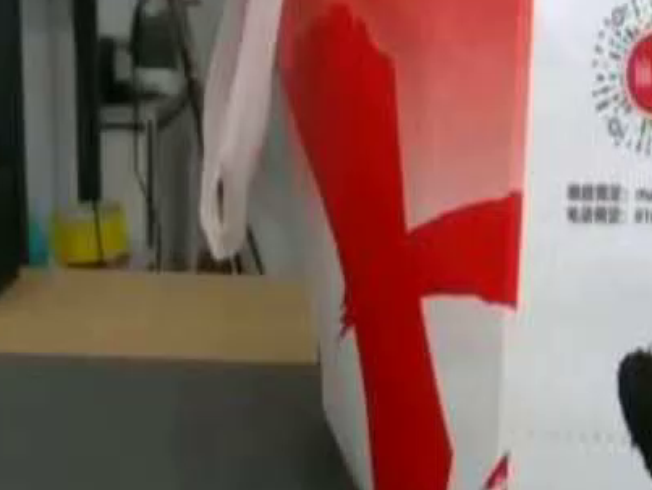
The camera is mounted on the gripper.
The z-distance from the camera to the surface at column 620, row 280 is 305mm.
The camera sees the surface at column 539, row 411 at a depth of 306mm.
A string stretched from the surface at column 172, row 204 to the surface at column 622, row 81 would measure 2212mm.
